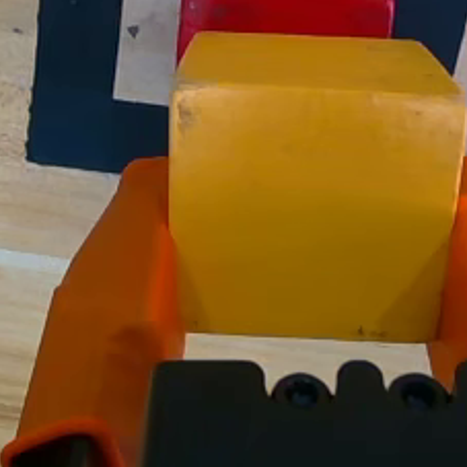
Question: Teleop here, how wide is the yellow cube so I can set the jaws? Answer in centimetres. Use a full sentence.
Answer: The real width of the yellow cube is roughly 4.2 centimetres.

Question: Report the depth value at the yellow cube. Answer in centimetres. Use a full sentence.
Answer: The camera depth at the yellow cube is 11.7 centimetres.

